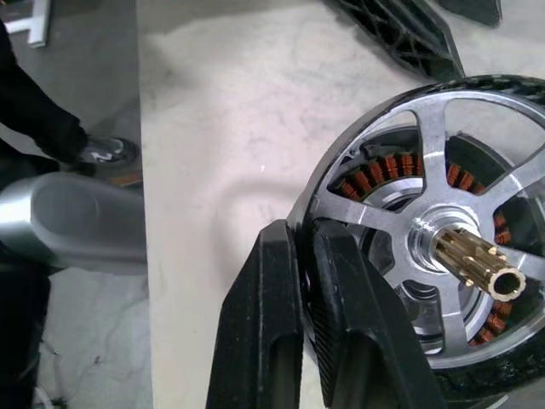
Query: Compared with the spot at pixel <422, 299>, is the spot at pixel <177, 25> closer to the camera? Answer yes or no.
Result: No.
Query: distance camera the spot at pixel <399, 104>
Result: Approx. 8.7cm.
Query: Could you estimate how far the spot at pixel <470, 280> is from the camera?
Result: Approx. 7.8cm.
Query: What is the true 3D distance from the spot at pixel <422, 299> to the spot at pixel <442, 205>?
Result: Approx. 3.0cm.
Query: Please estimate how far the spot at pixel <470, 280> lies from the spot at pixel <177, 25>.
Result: Approx. 22.4cm.
